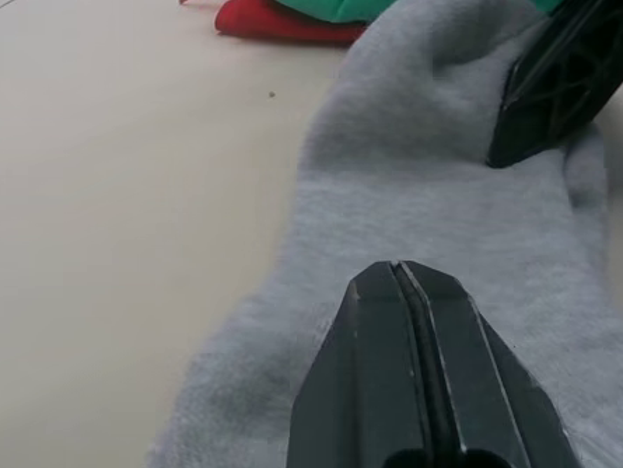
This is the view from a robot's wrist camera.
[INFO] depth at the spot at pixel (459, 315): 7.3 cm
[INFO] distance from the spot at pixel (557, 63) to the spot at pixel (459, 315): 12.0 cm
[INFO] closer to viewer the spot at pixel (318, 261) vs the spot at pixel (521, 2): the spot at pixel (318, 261)
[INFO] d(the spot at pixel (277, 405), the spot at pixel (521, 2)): 15.4 cm
